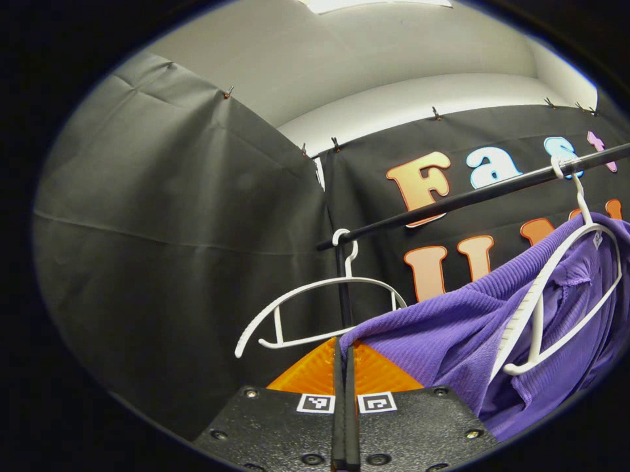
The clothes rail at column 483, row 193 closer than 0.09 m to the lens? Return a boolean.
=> false
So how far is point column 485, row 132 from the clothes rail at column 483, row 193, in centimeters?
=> 77.9 cm
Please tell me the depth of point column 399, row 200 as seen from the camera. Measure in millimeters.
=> 747 mm
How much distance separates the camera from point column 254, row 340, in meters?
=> 0.397 m
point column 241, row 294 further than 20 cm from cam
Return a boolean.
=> true
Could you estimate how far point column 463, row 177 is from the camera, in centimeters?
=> 60.2 cm
